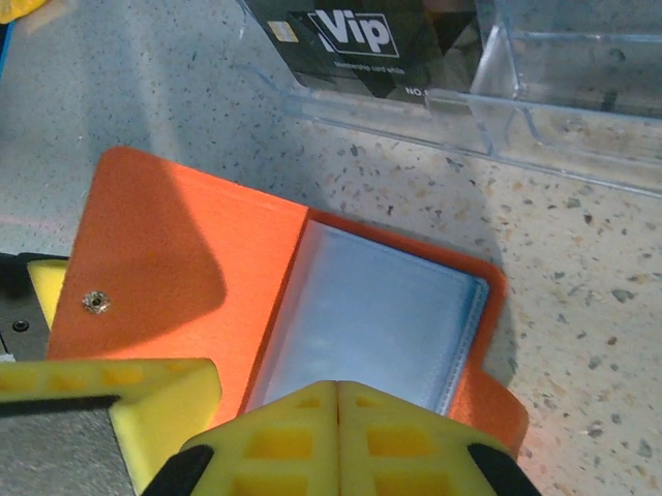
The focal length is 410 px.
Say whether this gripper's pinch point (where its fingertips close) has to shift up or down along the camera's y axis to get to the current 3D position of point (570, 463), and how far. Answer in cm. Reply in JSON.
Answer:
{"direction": "down", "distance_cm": 1.9}

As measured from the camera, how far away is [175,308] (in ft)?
0.390

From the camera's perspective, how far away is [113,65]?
0.291 meters

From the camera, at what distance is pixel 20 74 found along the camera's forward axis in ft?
1.383

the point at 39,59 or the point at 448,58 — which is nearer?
the point at 448,58

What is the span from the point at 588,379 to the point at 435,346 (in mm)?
40

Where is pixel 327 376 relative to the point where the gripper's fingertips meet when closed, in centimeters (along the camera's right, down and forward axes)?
(-0.3, 0.7, 4.3)

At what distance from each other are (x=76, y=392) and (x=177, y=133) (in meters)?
0.171

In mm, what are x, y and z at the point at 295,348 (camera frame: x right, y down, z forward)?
(-13, 34, 143)

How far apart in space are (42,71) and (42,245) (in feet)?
0.594

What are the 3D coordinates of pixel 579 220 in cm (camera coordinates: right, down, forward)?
(6.6, -0.8, 10.8)

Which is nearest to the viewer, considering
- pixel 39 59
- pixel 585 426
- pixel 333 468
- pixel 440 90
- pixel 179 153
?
pixel 333 468

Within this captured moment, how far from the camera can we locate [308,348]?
0.461ft

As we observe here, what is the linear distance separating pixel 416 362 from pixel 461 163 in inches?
2.53

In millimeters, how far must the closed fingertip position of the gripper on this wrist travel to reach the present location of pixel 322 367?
45

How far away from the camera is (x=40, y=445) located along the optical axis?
0.082 meters

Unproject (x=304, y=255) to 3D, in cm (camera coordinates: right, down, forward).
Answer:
(-1.0, 0.1, 14.7)

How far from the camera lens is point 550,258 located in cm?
11.1

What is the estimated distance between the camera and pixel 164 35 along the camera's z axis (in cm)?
25.3

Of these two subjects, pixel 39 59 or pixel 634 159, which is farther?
pixel 39 59

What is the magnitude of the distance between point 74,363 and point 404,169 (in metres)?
0.114

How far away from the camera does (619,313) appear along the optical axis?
100 mm

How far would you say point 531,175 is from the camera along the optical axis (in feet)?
0.383

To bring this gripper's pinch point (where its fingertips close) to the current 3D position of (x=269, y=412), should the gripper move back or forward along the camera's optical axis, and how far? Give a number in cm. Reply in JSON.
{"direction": "back", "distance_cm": 1.8}

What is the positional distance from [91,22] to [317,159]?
29.2 centimetres

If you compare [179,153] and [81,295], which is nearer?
[81,295]

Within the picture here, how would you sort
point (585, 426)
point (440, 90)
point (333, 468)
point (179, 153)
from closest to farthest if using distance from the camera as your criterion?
point (333, 468), point (585, 426), point (440, 90), point (179, 153)
